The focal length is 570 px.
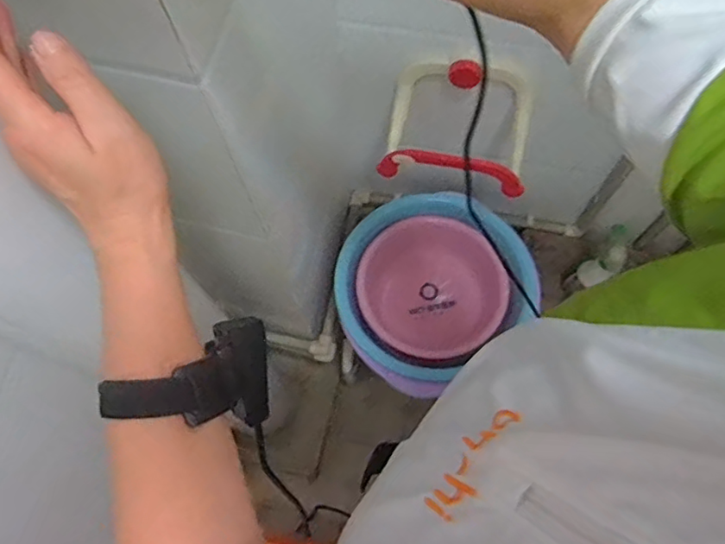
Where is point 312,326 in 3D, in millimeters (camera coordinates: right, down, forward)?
(-106, 117, 1207)

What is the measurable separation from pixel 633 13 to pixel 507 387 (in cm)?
20.1

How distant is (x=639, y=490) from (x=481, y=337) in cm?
95.6

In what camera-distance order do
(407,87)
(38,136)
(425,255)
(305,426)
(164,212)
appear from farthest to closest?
(305,426), (425,255), (407,87), (164,212), (38,136)

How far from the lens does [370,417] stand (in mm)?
1492

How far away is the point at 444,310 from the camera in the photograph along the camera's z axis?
3.923 ft

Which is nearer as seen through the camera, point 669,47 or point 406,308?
point 669,47

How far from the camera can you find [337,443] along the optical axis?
4.853 feet

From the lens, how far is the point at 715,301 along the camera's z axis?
22.9cm

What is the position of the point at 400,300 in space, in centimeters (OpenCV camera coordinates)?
(7.9, 5.9, 119.5)

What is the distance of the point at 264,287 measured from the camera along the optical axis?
111.3 centimetres

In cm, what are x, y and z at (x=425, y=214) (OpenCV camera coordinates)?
(13.1, -11.9, 117.2)

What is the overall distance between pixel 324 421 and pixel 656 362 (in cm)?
131.2

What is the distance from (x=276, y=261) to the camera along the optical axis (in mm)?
1108

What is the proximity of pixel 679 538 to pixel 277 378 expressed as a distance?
131.8cm

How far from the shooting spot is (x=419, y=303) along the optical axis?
119.9 centimetres

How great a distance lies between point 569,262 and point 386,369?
1.723 ft

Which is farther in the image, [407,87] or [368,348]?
[368,348]

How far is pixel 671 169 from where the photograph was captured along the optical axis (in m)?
0.253

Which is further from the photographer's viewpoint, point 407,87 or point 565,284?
point 565,284

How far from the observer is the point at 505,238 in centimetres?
110.6

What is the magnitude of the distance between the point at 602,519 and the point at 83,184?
0.298m

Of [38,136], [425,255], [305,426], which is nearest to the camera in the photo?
[38,136]
